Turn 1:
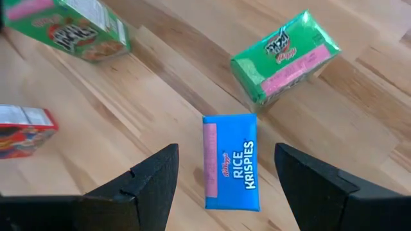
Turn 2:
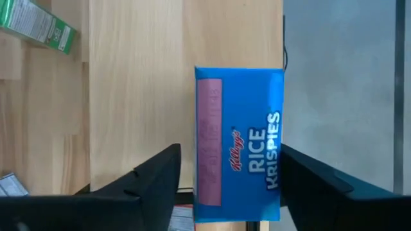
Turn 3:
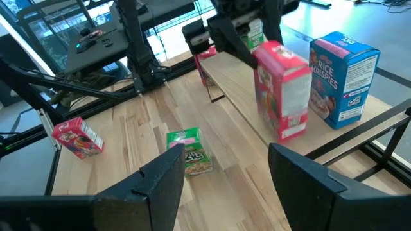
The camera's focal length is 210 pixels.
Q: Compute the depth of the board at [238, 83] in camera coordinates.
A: 46.0 centimetres
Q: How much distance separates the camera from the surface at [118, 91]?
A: 85.0 centimetres
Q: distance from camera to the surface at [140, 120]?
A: 69.8 centimetres
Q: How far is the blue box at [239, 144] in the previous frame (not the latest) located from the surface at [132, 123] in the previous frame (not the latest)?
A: 14.9 centimetres
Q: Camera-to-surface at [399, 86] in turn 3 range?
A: 159.2 centimetres
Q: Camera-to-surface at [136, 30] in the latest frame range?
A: 63.7 centimetres
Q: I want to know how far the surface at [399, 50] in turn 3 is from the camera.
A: 190.8 centimetres
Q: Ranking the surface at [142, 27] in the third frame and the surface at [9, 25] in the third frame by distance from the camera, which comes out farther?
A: the surface at [9, 25] in the third frame
